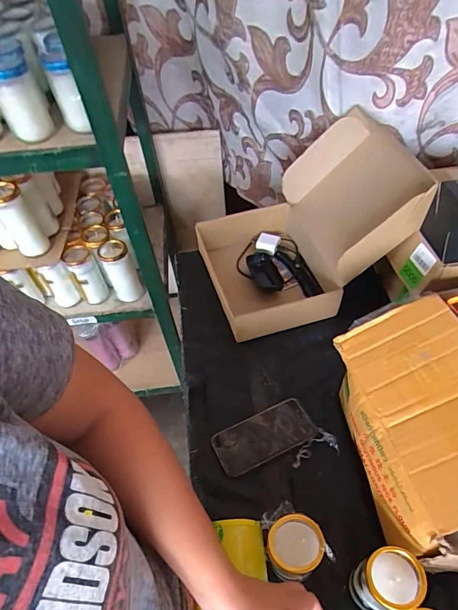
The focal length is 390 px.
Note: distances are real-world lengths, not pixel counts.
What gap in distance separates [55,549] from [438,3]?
2.814 ft

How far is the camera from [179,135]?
1.180m

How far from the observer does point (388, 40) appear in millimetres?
727

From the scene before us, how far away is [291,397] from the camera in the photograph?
0.647m

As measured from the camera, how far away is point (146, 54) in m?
1.082

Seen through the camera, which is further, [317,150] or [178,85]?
[178,85]

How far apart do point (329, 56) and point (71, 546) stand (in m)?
0.849

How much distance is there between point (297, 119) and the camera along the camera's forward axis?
91.3cm

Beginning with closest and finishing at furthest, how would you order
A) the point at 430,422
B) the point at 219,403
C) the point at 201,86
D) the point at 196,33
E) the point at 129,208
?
the point at 430,422, the point at 219,403, the point at 129,208, the point at 196,33, the point at 201,86

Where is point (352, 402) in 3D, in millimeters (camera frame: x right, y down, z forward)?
(166, 135, 496)

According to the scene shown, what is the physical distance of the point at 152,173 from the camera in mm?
1255

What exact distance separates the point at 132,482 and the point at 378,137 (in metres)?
0.773

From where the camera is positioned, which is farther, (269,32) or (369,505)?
(269,32)

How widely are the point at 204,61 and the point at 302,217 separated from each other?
1.438ft

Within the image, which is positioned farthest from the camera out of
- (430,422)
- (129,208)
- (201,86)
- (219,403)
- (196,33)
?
(201,86)

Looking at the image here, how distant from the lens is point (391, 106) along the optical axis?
2.642 ft

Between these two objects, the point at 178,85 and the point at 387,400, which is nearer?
the point at 387,400

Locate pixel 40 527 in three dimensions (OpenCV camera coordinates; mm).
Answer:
(-88, 106, 172)

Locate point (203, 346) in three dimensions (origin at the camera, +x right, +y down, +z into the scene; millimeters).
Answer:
(-44, 90, 736)

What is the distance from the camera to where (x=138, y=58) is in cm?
108.0

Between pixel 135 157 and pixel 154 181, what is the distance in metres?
0.080

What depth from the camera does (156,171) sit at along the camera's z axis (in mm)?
1251

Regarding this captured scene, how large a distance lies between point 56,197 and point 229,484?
0.834 m
